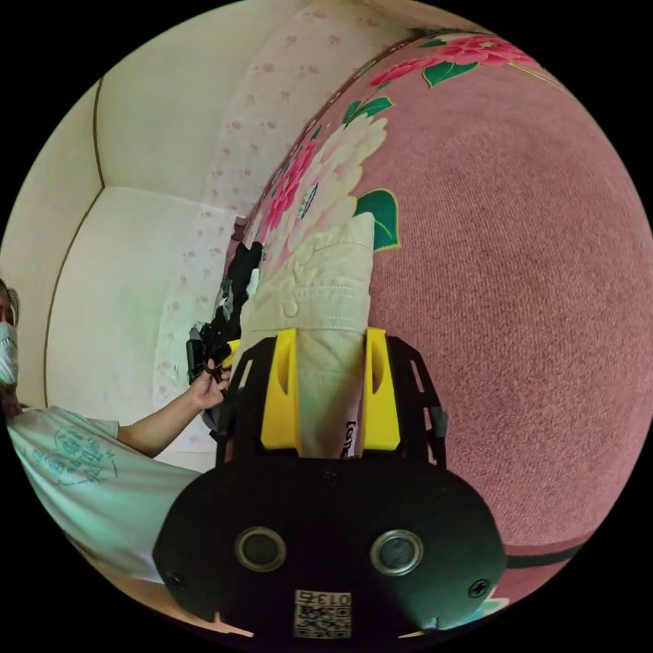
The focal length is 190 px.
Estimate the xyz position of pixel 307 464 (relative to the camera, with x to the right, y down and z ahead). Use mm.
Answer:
(-6, 39, 48)

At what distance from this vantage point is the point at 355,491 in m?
0.041

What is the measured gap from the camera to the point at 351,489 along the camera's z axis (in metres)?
0.042

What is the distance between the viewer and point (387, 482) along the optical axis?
4.3 centimetres

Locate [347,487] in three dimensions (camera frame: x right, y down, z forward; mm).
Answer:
(5, 42, 42)

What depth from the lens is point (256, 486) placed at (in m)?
0.042

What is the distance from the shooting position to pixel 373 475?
45 millimetres

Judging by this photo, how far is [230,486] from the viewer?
0.040 m

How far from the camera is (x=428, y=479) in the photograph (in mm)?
42

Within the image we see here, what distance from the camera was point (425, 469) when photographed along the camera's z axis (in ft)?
0.147

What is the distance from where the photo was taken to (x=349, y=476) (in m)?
0.045
